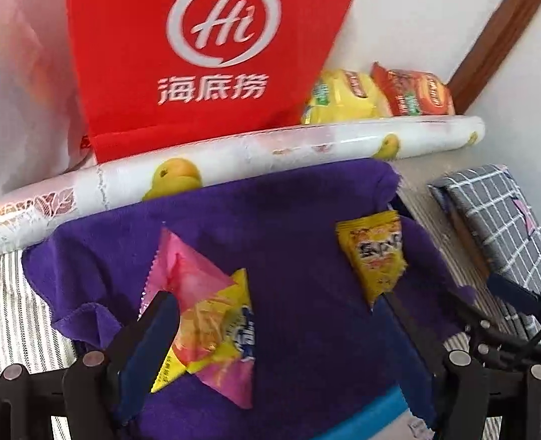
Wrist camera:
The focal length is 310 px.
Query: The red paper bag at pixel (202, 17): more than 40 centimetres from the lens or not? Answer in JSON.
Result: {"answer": false}
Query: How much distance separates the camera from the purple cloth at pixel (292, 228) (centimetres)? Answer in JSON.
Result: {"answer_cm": 29.1}
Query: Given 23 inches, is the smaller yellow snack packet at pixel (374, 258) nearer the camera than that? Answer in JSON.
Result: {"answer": true}
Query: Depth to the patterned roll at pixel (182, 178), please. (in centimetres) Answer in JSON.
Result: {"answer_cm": 23.5}
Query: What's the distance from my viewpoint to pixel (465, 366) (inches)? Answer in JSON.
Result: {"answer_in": 2.5}
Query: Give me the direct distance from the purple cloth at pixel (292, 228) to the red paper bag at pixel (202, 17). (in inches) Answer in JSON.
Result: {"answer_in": 7.9}
